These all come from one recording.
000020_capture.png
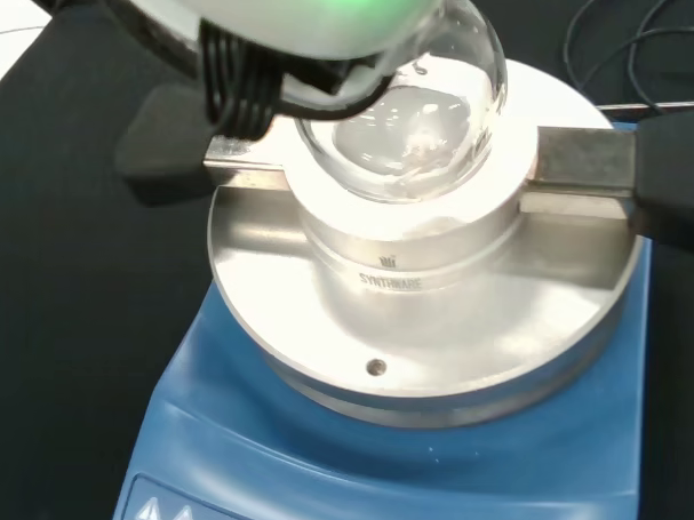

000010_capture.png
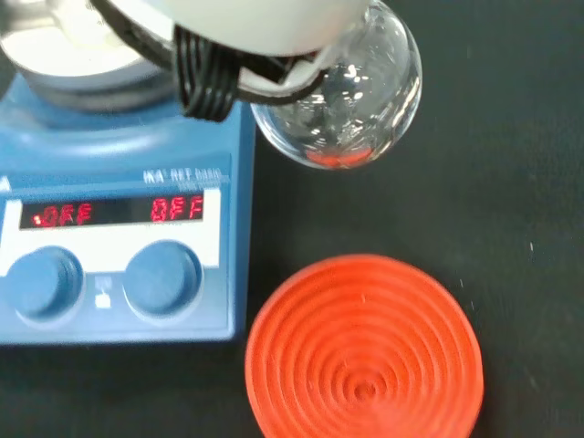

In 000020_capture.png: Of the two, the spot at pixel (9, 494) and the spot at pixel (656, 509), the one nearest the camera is the spot at pixel (656, 509).
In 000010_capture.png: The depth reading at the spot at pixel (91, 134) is 319 millimeters.
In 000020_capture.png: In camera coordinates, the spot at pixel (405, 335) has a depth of 207 millimeters.
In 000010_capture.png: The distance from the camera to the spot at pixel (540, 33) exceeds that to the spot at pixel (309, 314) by 86 millimeters.
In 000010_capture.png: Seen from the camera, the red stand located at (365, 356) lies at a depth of 262 millimeters.
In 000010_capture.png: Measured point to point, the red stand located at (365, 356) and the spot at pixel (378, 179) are 107 millimeters apart.
